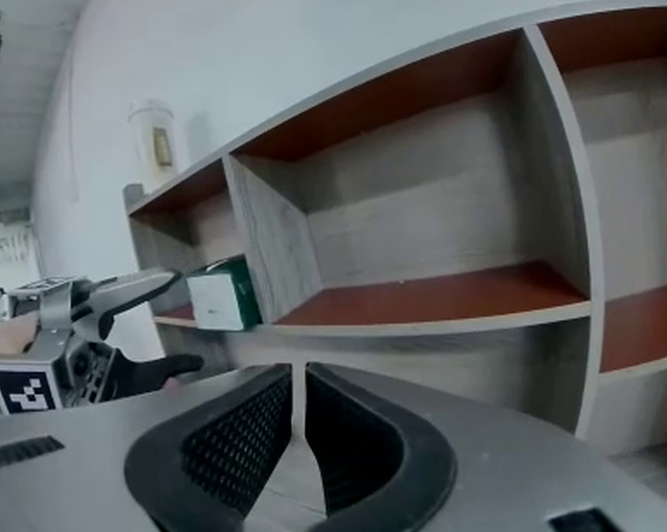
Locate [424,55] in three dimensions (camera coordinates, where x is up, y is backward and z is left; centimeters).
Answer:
(16.1, -16.1, -7.6)

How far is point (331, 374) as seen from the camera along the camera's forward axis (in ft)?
0.32

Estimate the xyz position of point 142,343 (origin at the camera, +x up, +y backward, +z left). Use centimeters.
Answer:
(-31.3, -83.0, 71.1)

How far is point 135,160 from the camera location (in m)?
0.59

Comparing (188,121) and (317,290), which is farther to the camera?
(188,121)

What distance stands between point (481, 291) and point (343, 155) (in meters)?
0.24

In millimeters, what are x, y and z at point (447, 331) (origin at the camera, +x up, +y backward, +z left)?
(-55, -209, -94)

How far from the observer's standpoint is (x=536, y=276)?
0.23m

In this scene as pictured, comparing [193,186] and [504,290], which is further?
[193,186]

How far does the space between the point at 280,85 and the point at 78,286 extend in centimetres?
39.1

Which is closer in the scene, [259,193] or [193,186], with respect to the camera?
[259,193]

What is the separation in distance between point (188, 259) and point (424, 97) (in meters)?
0.53

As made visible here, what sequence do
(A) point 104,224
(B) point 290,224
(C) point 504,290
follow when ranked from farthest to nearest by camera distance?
(A) point 104,224 → (B) point 290,224 → (C) point 504,290

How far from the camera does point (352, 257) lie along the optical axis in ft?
1.23

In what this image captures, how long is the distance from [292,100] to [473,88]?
0.836 feet

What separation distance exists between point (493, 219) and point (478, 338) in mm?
155

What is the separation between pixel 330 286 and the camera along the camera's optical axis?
40.6cm

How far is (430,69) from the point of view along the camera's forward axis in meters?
0.18

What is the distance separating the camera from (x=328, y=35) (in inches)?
11.54

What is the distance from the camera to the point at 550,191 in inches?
7.82

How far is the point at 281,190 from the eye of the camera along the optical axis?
1.136 feet

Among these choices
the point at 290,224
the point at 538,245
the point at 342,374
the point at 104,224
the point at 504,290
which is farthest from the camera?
the point at 104,224

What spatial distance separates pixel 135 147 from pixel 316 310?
446mm
